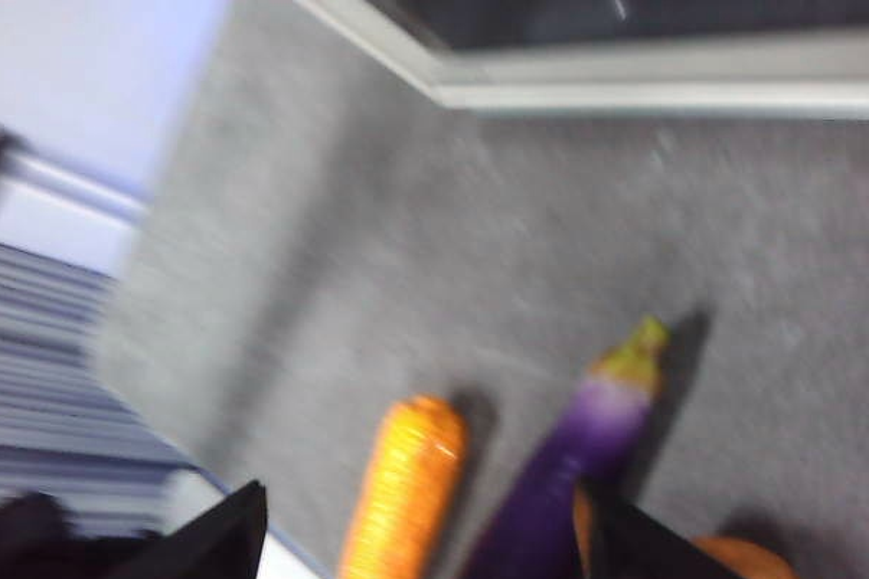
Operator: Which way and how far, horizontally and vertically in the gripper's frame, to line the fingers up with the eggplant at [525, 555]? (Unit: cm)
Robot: Shift 4.3 cm right and 10.6 cm down.
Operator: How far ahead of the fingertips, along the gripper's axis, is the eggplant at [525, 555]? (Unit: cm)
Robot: That'd be 11.3 cm.
